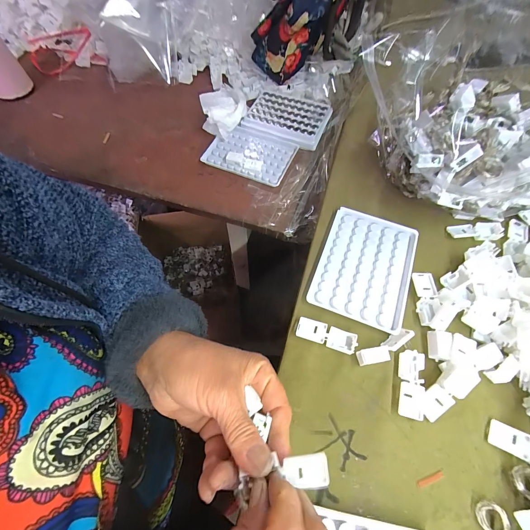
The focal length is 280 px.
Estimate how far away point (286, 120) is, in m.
0.442
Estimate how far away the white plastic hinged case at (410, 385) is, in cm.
25.0
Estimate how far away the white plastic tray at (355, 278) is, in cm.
30.2
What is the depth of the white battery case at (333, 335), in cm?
26.8
